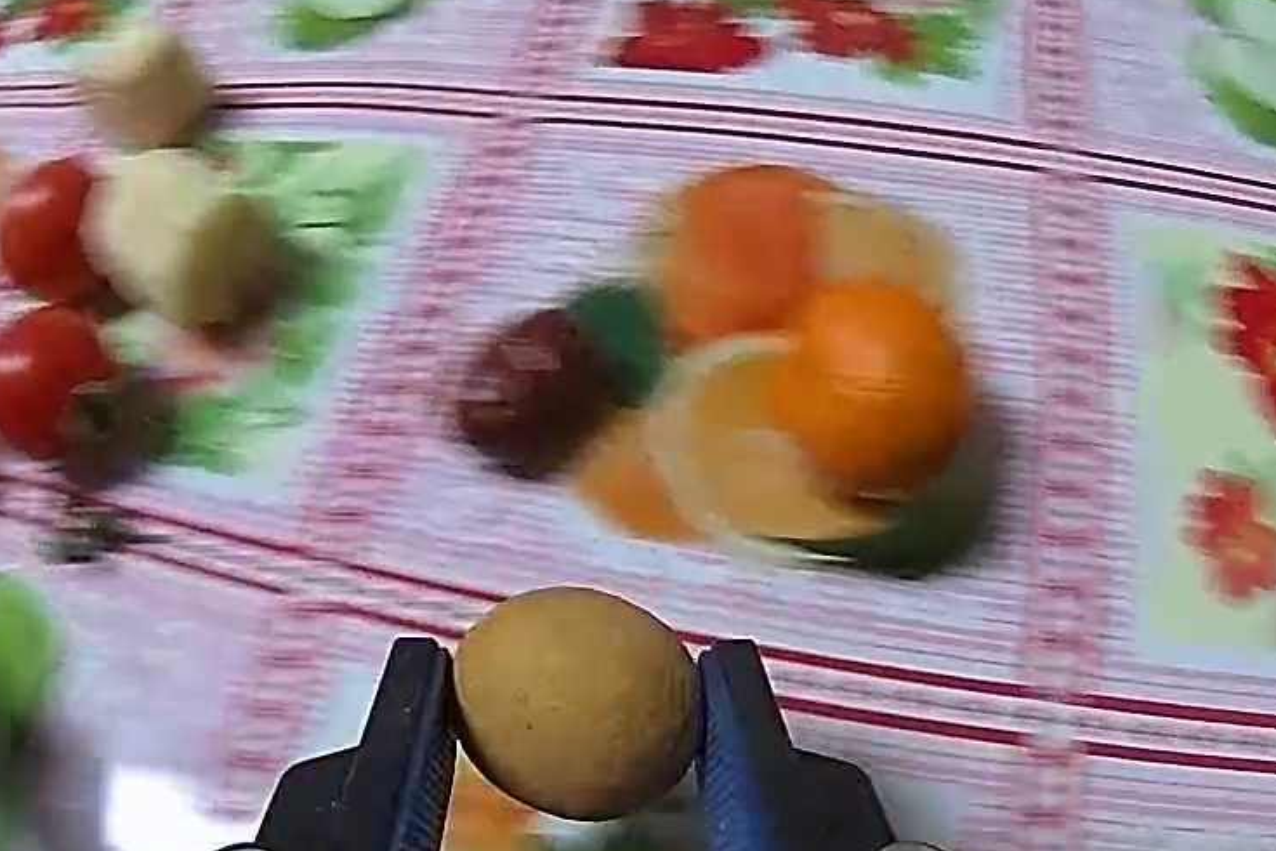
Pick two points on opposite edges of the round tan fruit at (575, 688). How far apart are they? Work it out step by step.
Real size ≈ 2.6 cm
Edges: (575, 587), (575, 820)
Size in the image = 820 - 587 = 233 px
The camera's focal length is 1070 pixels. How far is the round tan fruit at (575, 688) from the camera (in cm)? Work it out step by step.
Distance from the camera = focal length × real size / size in the image = 1070 × 2.6 / 233 = 11.9 cm
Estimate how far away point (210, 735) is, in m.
0.17
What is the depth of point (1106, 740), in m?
0.14
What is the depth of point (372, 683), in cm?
16.9
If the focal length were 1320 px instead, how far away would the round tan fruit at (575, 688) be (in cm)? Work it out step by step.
Distance from the camera = focal length × real size / size in the image = 1320 × 2.6 / 233 = 14.7 cm
